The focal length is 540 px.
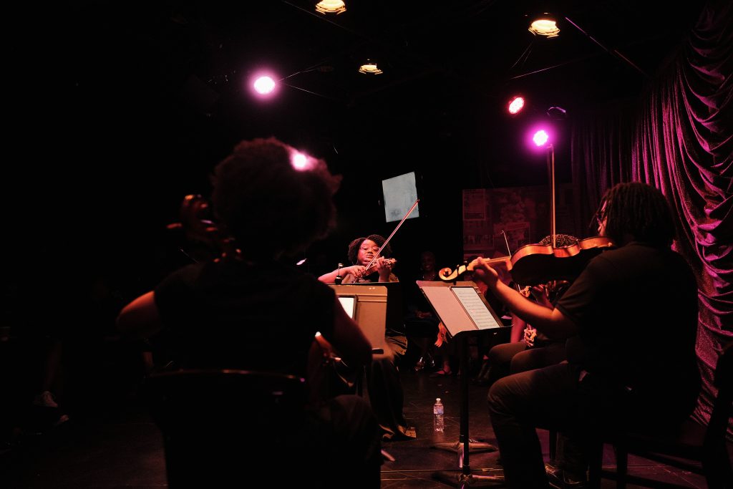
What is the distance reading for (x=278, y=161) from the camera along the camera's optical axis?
1624 millimetres

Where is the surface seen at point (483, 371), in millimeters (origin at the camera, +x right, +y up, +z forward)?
(1409, -1525, 6453)

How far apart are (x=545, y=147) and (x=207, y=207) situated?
241 inches

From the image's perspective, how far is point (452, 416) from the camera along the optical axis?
4844 millimetres

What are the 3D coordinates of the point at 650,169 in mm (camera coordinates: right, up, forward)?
(2618, 693, 4945)

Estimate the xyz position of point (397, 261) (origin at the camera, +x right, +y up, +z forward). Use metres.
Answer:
(0.55, -0.30, 9.46)

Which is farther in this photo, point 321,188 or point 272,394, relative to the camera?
point 321,188

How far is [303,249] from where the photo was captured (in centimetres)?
181

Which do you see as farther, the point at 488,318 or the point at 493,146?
the point at 493,146

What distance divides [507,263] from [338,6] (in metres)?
3.43

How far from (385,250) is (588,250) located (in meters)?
2.82

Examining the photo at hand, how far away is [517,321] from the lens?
419cm

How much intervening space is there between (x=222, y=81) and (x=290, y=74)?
889 mm

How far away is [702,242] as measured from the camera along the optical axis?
13.1ft

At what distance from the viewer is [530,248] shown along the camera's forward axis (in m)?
2.47

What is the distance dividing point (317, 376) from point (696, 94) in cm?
381

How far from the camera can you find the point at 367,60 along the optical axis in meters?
6.35

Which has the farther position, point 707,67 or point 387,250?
point 387,250

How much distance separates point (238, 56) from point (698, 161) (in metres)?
4.77

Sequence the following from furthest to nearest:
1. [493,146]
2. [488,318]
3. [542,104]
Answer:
[493,146]
[542,104]
[488,318]

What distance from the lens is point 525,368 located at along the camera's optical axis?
3.16 m

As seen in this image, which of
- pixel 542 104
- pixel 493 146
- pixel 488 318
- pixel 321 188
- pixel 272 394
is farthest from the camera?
pixel 493 146

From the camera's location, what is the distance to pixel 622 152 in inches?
219
